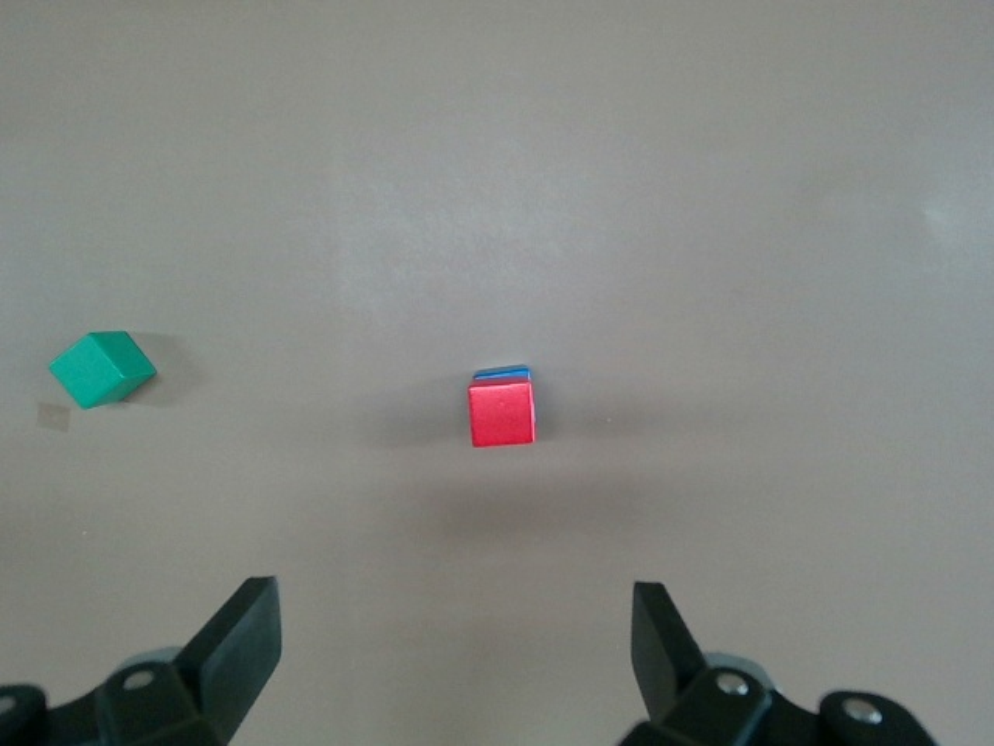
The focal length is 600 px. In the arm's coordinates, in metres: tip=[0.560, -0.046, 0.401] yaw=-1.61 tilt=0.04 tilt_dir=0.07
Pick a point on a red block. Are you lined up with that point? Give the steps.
Red block: at (500, 412)
Spot straight below the gripper: (485, 421)
Gap right in the picture ~ 0.012 m
Gap up in the picture ~ 0.007 m
Picture right, in the arm's axes = (cos(yaw), sin(yaw)) = (cos(-1.61), sin(-1.61)) = (-0.039, -0.999)
Picture up, in the arm's axes = (-sin(yaw), cos(yaw)) = (0.999, -0.039)
Move = gap right * picture right + gap up * picture up = 0.012 * (-0.039, -0.999) + 0.007 * (0.999, -0.039) = (0.007, -0.012) m
New position = tip + move = (0.560, -0.046) + (0.007, -0.012) = (0.567, -0.058) m
Distance to move = sqrt(0.007**2 + (-0.012)**2) = 0.014 m
Lined up (within 0.02 m)? 0.014 < 0.02, so yes
